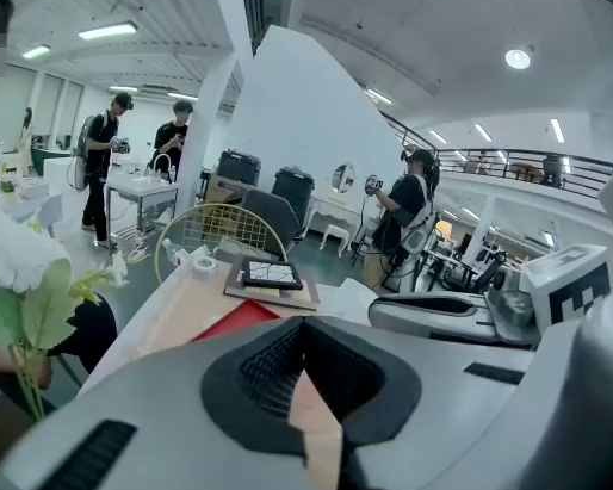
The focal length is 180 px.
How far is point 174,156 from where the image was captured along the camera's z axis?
1.783 m

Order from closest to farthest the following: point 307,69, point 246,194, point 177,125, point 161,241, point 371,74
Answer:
point 161,241 → point 246,194 → point 177,125 → point 307,69 → point 371,74

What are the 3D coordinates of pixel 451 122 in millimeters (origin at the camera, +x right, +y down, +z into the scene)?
(4346, -3526, 3787)

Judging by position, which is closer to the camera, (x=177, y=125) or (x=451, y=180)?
(x=177, y=125)

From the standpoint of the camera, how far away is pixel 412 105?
12.615 feet

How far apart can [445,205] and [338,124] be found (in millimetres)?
4328

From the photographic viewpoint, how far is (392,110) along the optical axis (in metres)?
4.025

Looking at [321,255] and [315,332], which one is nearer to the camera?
[315,332]

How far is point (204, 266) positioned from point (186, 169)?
6.993 ft

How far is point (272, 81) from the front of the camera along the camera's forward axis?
223.9 centimetres

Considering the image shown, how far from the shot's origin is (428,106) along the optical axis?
12.341ft

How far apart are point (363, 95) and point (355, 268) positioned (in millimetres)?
3104

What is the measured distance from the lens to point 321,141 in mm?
2764

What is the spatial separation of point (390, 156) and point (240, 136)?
2.826 metres

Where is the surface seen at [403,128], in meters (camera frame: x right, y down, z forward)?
(2.883, -3.362, 4.281)

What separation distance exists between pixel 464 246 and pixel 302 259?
14.391 feet

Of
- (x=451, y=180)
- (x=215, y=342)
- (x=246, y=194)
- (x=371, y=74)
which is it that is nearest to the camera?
(x=215, y=342)

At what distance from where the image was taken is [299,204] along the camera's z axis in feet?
8.434

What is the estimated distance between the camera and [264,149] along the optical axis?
2610mm

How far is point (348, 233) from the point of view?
2993 mm

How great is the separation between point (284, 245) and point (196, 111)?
2.065 meters

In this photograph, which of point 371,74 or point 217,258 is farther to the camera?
point 371,74

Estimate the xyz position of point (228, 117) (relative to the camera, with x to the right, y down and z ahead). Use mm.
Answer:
(-1868, -3038, 3474)
